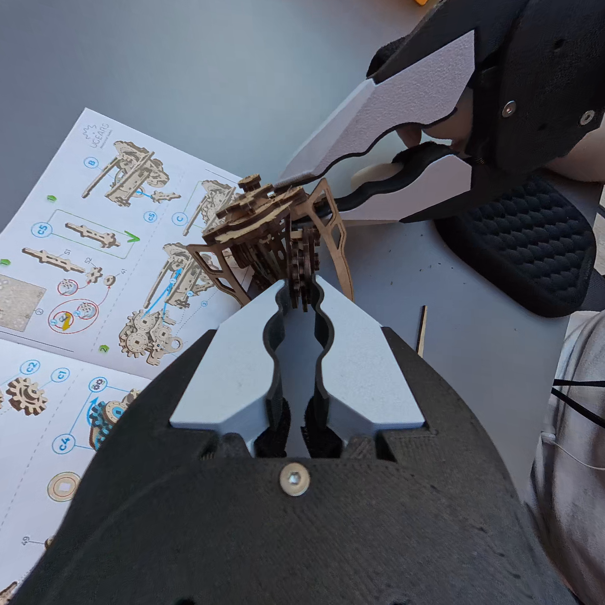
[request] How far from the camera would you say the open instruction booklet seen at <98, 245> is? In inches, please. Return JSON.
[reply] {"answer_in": 6.3}
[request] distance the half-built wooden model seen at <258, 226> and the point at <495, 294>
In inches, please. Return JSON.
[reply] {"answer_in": 9.5}
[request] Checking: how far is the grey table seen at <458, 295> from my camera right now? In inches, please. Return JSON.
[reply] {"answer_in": 9.0}
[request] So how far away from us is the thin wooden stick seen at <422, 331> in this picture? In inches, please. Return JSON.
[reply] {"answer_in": 8.3}
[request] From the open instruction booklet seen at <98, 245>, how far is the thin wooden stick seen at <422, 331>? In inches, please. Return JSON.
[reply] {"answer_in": 9.5}
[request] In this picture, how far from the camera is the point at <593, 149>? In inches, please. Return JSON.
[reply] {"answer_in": 9.7}
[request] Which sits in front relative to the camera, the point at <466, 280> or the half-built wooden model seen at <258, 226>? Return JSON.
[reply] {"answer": "half-built wooden model seen at <258, 226>"}
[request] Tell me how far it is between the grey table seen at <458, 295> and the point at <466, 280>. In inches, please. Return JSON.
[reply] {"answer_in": 0.7}
